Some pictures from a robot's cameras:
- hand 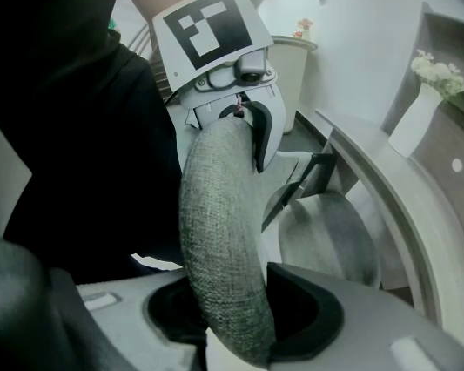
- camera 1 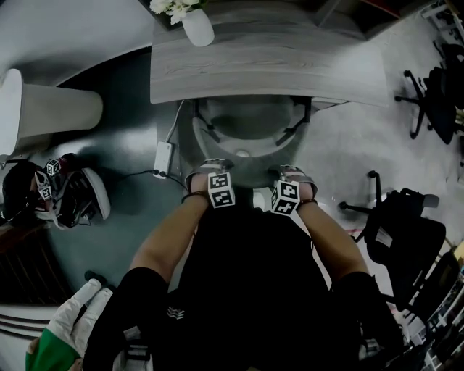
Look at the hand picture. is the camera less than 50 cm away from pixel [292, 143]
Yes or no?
no
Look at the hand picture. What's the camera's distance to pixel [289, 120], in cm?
Around 108.6 cm.
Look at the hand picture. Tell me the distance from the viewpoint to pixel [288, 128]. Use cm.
Depth: 114.4 cm.
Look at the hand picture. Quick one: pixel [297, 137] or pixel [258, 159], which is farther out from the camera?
Pixel [297, 137].
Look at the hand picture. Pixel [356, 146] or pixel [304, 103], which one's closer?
Pixel [356, 146] is closer to the camera.
